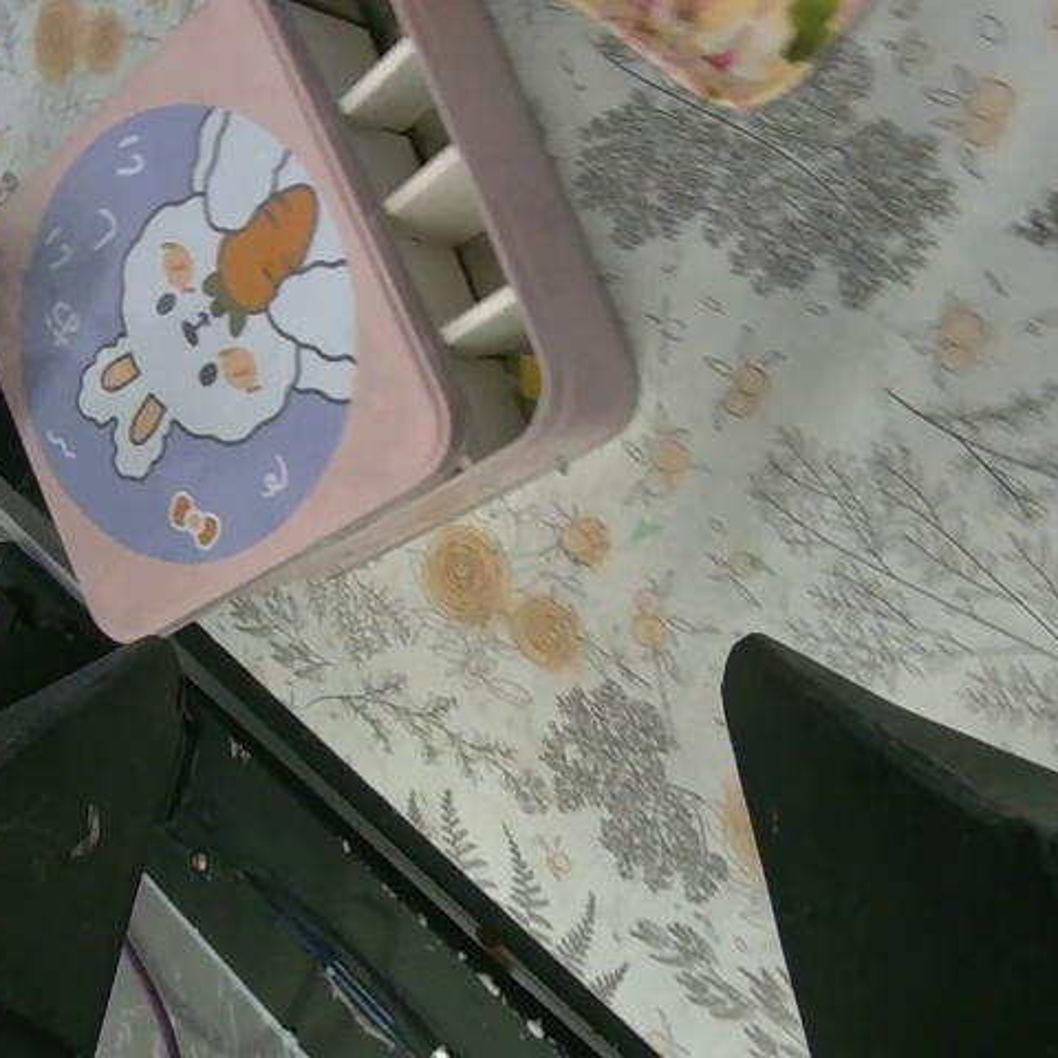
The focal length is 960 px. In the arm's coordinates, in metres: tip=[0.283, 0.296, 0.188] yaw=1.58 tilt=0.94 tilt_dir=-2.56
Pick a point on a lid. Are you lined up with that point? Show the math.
Lid: at (210, 340)
Spot straight below the gripper: (813, 535)
Gap right in the image ≈ -0.188 m
Gap up in the image ≈ 0.065 m
Image right, in the arm's axes = (cos(yaw), sin(yaw)) = (cos(1.58), sin(1.58)) = (-0.009, 1.000)
Image up, in the arm's axes = (-sin(yaw), cos(yaw)) = (-1.000, -0.009)
Move = gap right × image right + gap up × image up = -0.188 × (-0.009, 1.000) + 0.065 × (-1.000, -0.009) = (-0.063, -0.189) m
Target = tip + move = (0.283, 0.296) + (-0.063, -0.189) = (0.220, 0.107) m
Length of the move = √((-0.063)² + (-0.189)²) = 0.199 m
Lined up (within 0.02 m)? 0.199 ≥ 0.02, so no
